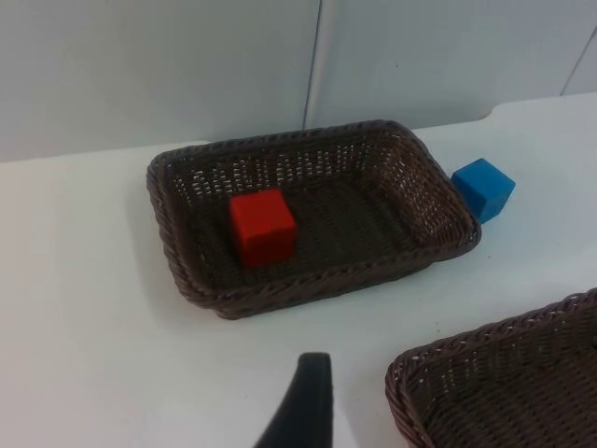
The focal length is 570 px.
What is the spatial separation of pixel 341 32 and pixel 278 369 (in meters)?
0.374

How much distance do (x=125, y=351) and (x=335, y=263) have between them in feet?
0.692

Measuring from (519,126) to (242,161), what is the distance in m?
0.413

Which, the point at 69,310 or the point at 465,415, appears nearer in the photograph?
the point at 465,415

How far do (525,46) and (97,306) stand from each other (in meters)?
0.608

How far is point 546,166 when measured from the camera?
73.4 cm

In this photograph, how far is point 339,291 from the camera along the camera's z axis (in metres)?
0.545

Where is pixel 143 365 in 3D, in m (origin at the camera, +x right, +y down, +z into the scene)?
(-0.136, 0.112, 0.491)

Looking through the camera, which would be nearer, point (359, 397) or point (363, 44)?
point (359, 397)

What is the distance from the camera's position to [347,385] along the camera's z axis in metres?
0.501

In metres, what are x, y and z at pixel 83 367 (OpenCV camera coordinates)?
(-0.184, 0.112, 0.485)

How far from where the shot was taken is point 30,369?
47.8 cm

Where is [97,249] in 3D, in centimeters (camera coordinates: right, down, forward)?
(-20.1, 1.5, 56.6)

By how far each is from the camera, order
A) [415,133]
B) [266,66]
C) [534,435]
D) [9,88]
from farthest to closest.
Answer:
[415,133], [266,66], [9,88], [534,435]

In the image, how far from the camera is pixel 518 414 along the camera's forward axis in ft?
1.598

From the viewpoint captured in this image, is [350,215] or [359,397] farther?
[350,215]

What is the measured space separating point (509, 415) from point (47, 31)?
0.536 m

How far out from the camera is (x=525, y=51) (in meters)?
0.753

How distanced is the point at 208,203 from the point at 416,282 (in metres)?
0.230

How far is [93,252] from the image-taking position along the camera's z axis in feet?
1.851

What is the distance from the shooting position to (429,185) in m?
0.597

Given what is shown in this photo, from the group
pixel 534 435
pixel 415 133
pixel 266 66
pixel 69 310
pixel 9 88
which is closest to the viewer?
pixel 534 435

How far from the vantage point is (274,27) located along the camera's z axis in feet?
1.993
